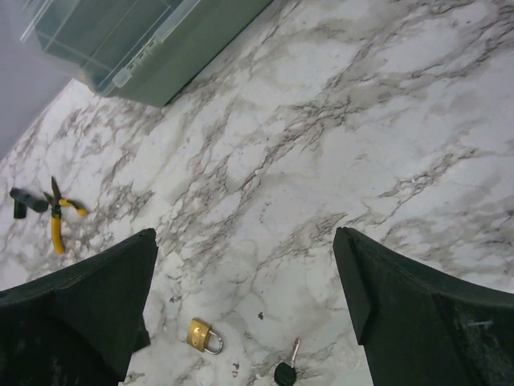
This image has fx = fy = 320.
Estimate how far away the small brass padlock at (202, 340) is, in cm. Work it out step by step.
Actual size ~ 3.6 cm
Edge pixels: (198, 350), (210, 327)
Size in the image = sqrt((210 - 198)**2 + (350 - 327)**2) = 26 px
Distance from the camera = focal length * actual size / size in the image = 320 * 3.6 / 26 = 44.3 cm
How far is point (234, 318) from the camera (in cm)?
42.3
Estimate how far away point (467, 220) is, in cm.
30.7
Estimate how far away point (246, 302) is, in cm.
41.6
